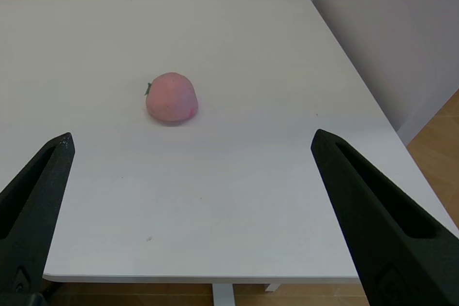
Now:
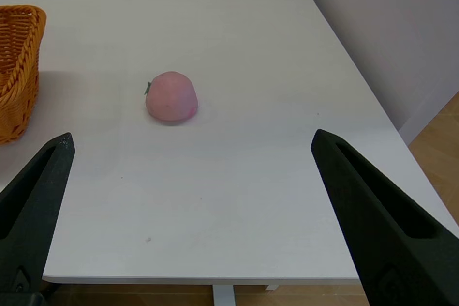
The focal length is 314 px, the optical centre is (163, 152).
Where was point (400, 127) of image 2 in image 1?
[398, 128]
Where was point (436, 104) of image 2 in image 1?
[434, 105]
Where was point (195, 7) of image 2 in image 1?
[195, 8]
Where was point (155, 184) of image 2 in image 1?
[155, 184]
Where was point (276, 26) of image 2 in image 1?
[276, 28]
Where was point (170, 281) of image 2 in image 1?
[170, 280]
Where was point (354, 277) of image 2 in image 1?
[354, 276]
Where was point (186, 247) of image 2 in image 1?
[186, 246]
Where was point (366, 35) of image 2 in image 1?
[365, 37]
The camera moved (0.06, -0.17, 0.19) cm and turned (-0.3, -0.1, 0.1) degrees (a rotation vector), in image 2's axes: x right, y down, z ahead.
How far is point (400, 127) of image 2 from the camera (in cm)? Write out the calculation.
Same point in image 1: (398, 128)
Lens distortion: small
With the camera's turn undone = (398, 128) rotated by (0.3, 0.1, -0.1) degrees = (399, 126)
Parallax in x = 399 - 400 = -1 px, too small to triangulate
Estimated depth ~ 43.8 cm
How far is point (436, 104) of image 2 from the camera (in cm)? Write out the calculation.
Same point in image 1: (434, 105)
Lens distortion: small
With the camera's turn undone = (434, 105) rotated by (0.3, 0.1, -0.1) degrees = (435, 103)
Parallax in x = 435 - 436 = -1 px, too small to triangulate
Estimated depth ~ 39.2 cm
